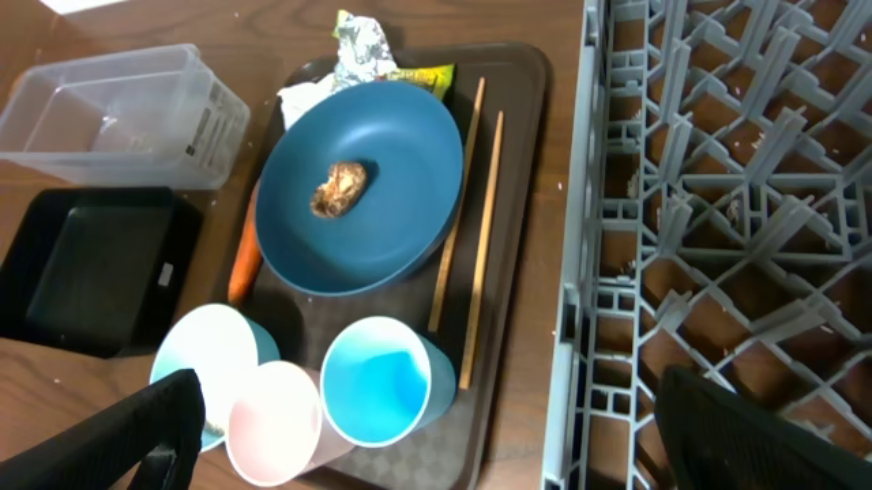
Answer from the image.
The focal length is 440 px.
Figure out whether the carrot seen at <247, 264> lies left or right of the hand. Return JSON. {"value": "left"}
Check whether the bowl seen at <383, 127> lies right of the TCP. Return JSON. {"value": false}
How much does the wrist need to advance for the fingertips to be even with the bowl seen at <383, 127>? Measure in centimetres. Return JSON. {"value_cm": 36.2}
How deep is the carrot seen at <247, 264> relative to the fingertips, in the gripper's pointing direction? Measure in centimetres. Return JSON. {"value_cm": 31.1}
